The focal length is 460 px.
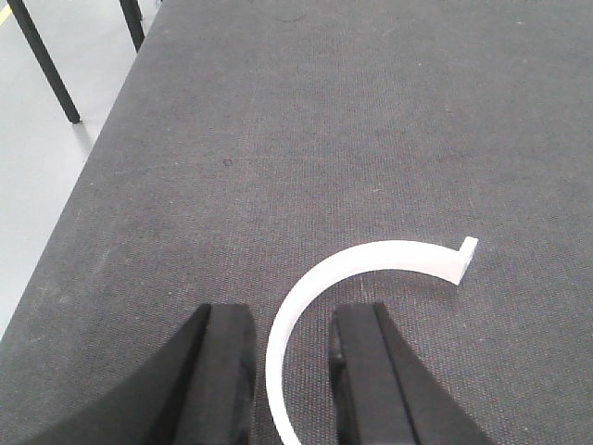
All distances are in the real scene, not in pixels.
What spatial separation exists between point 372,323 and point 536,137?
37.2cm

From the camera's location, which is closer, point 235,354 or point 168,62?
point 235,354

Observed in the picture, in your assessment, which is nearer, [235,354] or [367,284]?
[235,354]

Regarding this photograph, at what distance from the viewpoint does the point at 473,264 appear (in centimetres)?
31.9

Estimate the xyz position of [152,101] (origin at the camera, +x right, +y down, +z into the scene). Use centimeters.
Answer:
(-13.5, -10.3, 47.2)

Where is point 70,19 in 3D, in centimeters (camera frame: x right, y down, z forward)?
(-100.1, -85.5, 217.9)

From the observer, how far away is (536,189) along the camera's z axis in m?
0.360

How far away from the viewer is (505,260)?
1.051ft

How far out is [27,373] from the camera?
29.8 centimetres

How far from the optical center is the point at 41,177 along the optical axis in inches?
60.12

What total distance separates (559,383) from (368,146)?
22.3cm

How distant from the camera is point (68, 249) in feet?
1.180

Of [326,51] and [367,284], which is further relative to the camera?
[326,51]

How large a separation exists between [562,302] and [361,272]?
0.419ft

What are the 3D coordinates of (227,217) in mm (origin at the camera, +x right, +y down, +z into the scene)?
(-45, 12, 364)

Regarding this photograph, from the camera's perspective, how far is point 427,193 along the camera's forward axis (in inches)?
14.32

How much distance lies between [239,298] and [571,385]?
20.5 centimetres

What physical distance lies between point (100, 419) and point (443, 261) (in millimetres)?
272

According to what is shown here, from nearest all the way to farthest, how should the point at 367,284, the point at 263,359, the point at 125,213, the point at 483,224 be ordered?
the point at 263,359
the point at 367,284
the point at 483,224
the point at 125,213

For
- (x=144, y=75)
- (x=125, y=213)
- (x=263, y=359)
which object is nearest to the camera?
(x=263, y=359)

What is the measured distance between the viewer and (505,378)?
268mm

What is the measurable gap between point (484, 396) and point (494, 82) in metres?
0.309

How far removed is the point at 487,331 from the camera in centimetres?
28.8
